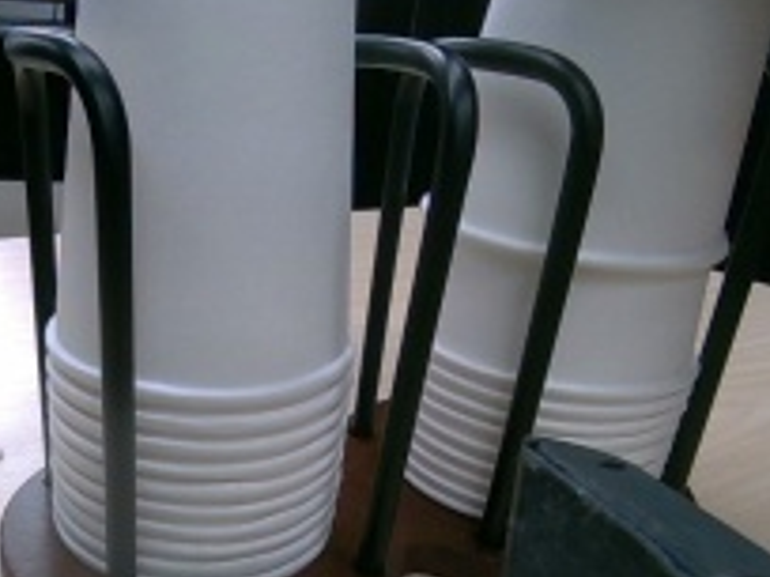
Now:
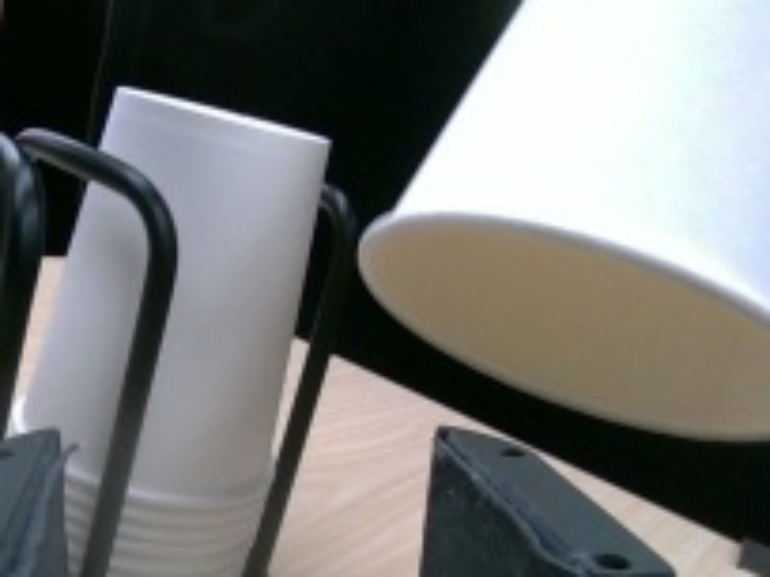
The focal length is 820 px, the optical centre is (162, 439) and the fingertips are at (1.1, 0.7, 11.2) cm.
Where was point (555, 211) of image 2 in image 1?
out of view
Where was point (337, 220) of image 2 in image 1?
out of view
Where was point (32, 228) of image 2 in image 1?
[468, 113]
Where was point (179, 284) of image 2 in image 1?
[601, 161]
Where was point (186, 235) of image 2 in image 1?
[609, 108]
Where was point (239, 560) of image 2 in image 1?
[659, 457]
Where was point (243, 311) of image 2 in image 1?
[673, 182]
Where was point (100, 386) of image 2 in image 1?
[519, 274]
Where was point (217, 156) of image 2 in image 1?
[644, 17]
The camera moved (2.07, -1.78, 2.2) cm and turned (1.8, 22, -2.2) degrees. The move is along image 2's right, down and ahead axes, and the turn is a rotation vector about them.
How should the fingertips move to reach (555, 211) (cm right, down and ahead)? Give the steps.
Same point in image 1: out of view, so can't triangulate
Depth by eye ≈ 11.4 cm
Right of the camera = (x − centre x) × depth ÷ focal length = (555 − 162) × 11.4 ÷ 820 = 5.5 cm
Down from the camera = (y − centre y) × depth ÷ focal length = (211 − 439) × 11.4 ÷ 820 = -3.2 cm
Offset = (right, down, depth) − fingertips = (5.5, -3.2, 11.4) − (1.1, 0.7, 11.2) = (4.4, -3.9, 0.2) cm
Between the fingers? no
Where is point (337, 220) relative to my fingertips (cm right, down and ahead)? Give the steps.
Same point in image 1: out of view, so can't triangulate
Depth by eye ≈ 21.7 cm
Right of the camera = (x − centre x) × depth ÷ focal length = (337 − 162) × 21.7 ÷ 820 = 4.6 cm
Down from the camera = (y − centre y) × depth ÷ focal length = (220 − 439) × 21.7 ÷ 820 = -5.8 cm
Offset = (right, down, depth) − fingertips = (4.6, -5.8, 21.7) − (1.1, 0.7, 11.2) = (3.5, -6.5, 10.5) cm
Between the fingers? no
